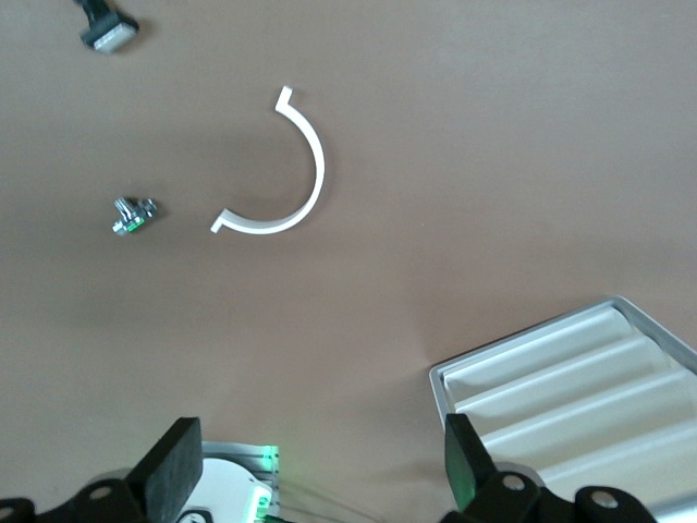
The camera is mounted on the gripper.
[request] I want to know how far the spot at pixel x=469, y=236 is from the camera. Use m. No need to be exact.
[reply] The spot at pixel x=469, y=236 sits about 0.54 m away.
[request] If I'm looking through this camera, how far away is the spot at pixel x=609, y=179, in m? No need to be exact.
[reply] Estimated at 0.51 m.
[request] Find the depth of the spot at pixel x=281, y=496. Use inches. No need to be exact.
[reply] The spot at pixel x=281, y=496 sits about 29 in away.
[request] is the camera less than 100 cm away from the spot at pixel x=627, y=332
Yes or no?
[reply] Yes
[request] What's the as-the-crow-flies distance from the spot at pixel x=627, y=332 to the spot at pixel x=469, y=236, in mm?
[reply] The distance is about 240 mm.
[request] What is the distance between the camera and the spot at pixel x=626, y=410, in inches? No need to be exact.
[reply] 17 in, roughly.
